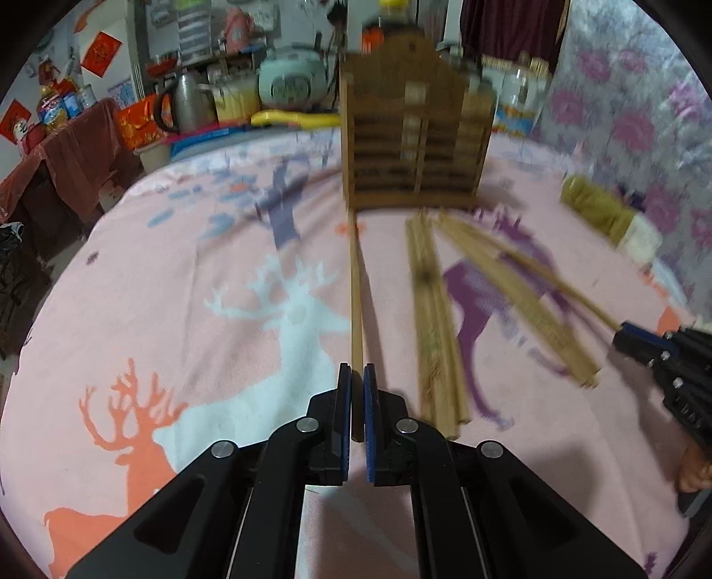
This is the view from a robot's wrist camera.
Query: Checking: how far is the point at <268, 88> from my camera right now? In meters, please. Reply in plain English.
Result: Roughly 0.596 m.
Query: From the camera, how far is the point at <445, 422>? In meters, please. Reply in plain English.
Result: Depth: 0.128 m.
Query: how far away is the point at <398, 340> from the camera in this shot
In meters, please. Reply in plain English.
Result: 0.166 m or so.
Query: Which one's further back, the point at <584, 346> or the point at <379, 491>? Reply in plain English.
Result: The point at <584, 346> is further away.
Query: What's the length of the vector from the point at <398, 340> to the point at <379, 491>? In meters, please. Reply in plain English.
Result: About 0.090 m, straight-line.
Query: Quick one: the point at <517, 332> nearer the lens than the point at <392, 522>?
Result: no
